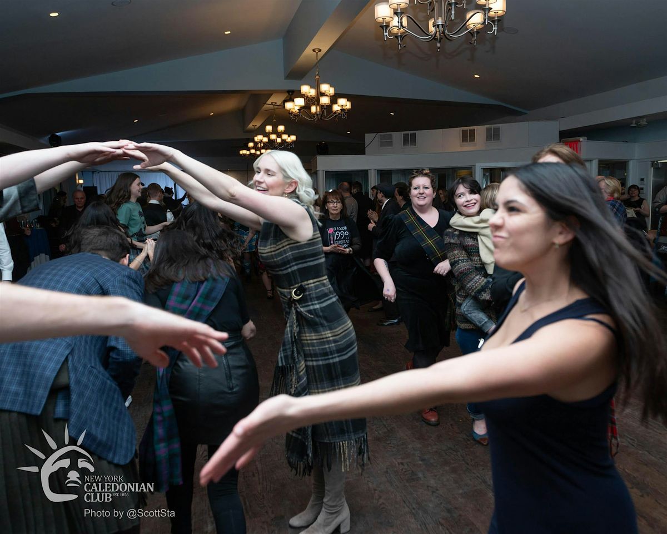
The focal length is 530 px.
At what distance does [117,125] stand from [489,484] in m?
14.7

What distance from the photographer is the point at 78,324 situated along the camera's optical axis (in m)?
0.80

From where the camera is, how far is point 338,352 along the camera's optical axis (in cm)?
198

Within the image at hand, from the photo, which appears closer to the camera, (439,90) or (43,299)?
(43,299)

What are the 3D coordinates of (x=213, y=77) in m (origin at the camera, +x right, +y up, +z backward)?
(-2.32, 3.68, -10.29)

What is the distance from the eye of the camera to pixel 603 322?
96cm

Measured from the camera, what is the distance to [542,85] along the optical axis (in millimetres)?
10633

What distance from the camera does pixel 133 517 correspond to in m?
1.62

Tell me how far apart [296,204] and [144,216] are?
364 cm

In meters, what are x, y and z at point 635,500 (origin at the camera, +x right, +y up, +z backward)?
(1.36, -1.05, -2.40)

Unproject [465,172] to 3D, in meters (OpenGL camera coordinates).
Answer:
(2.95, 2.12, -11.88)

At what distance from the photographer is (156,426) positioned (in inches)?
71.8

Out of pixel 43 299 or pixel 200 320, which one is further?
pixel 200 320

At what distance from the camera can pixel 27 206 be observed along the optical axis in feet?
4.82

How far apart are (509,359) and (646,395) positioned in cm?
39

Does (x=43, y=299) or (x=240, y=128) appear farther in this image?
(x=240, y=128)

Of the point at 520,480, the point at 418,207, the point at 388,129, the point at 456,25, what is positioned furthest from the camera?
the point at 388,129

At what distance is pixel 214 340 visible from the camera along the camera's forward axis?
0.89m

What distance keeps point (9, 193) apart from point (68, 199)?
1652cm

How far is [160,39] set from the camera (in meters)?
8.36

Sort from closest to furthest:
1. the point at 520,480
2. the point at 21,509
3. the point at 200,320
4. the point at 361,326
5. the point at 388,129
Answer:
the point at 520,480 → the point at 21,509 → the point at 200,320 → the point at 361,326 → the point at 388,129

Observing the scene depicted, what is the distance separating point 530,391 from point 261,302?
6.79 m

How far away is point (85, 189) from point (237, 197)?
13148 millimetres
